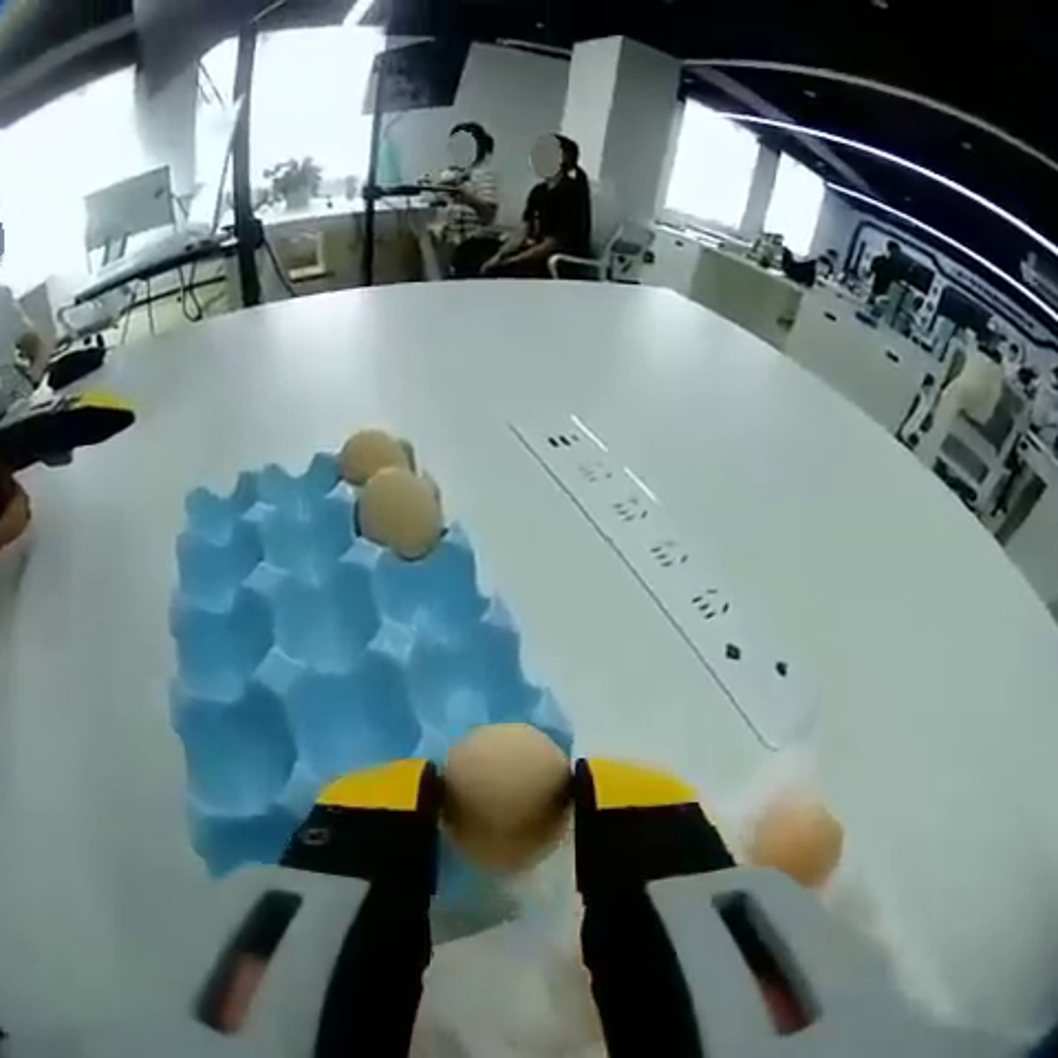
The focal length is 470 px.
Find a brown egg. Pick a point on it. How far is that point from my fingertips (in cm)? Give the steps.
Where the fingertips would meet: pixel (545, 736), depth ≈ 12.8 cm
Brown egg: pixel (371, 450), depth ≈ 23.9 cm
Forward = object depth - fingertip depth = 23.9 - 12.8 = 11.1 cm
Right of the fingertips ≈ -8.4 cm
Down from the fingertips ≈ -10.7 cm
Distance = sqrt(forward^2 + right^2 + down^2) = sqrt(11.1^2 + (-8.4)^2 + (-10.7)^2) = 17.6 cm
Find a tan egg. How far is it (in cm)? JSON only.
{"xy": [508, 776], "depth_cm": 10.2}
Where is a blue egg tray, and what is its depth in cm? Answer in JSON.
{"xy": [336, 655], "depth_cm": 16.7}
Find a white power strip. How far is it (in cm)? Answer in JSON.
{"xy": [752, 671], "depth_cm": 22.1}
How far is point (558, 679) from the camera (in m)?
0.209
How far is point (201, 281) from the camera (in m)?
2.951
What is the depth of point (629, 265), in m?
2.928
